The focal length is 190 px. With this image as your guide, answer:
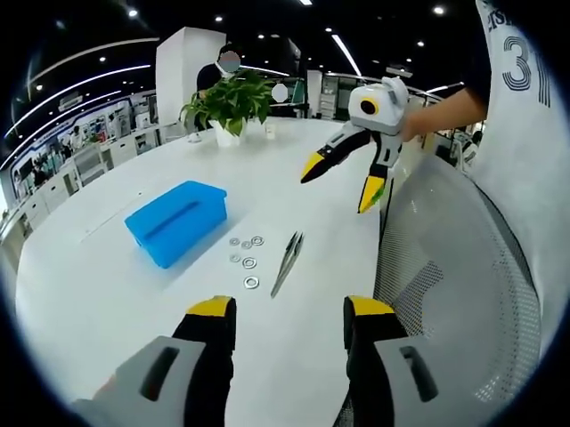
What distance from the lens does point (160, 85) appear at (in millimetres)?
2126

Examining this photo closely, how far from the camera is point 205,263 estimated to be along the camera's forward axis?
0.801 ft

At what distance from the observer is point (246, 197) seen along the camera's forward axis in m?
0.398

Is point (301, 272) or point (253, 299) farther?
point (301, 272)

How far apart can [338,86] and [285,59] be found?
5.003 metres

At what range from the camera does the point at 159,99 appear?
2283mm

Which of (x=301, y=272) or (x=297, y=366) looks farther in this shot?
(x=301, y=272)

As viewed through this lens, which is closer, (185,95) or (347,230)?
(347,230)

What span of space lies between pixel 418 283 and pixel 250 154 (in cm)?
63.1

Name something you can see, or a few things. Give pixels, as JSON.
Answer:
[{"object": "white shirt", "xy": [526, 170]}]

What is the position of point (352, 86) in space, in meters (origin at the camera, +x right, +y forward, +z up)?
(2.133, 4.925, 4.257)

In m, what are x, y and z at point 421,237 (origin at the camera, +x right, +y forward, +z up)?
(0.216, 0.247, -0.038)

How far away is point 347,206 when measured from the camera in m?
0.376

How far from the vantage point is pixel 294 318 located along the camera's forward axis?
0.186 m

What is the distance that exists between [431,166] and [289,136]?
759 mm

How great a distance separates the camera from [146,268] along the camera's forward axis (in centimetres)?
22.1

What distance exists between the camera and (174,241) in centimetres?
23.1

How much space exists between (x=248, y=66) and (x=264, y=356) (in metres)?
6.377
